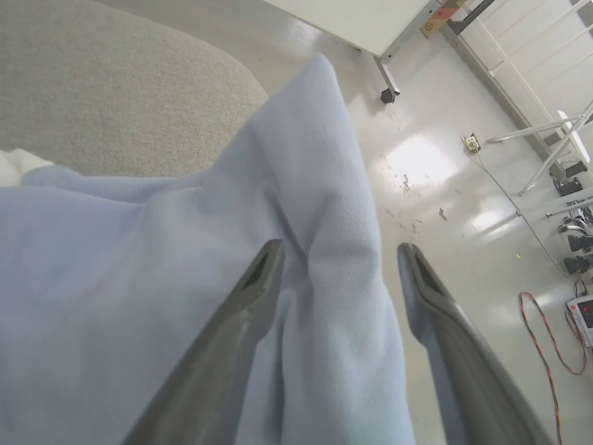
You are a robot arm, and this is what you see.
[request] Range to the spot at pixel (x=44, y=99), in inches? A rough figure will do.
[reply] 8 inches from the camera.
[request] Checking: how far is the spot at pixel (x=393, y=142) from my camera right now, in inches? A rough figure will do.
[reply] The spot at pixel (x=393, y=142) sits about 47 inches away.
[request] Distance between the spot at pixel (x=425, y=45) and the spot at pixel (x=588, y=400) please
Use inches. A rough figure will do.
[reply] That's roughly 86 inches.
[request] what is distance of the spot at pixel (x=175, y=81) to the camera
Use inches. A rough figure will do.
[reply] That's 10 inches.
[request] How far off is the spot at pixel (x=425, y=45) from whoever took this picture, in inches? A rough figure will do.
[reply] 76 inches, roughly.
[request] Taking depth into account, what's the distance between the spot at pixel (x=15, y=115) and the spot at pixel (x=393, y=142), in inches? A rough figure will do.
[reply] Roughly 47 inches.
[request] The spot at pixel (x=467, y=86) is how far from the camera, in inches? A rough figure will do.
[reply] It's roughly 82 inches from the lens.
[request] Looking at this photo, what's the depth of the spot at pixel (x=588, y=400), in inches? A rough figure will do.
[reply] Approximately 49 inches.
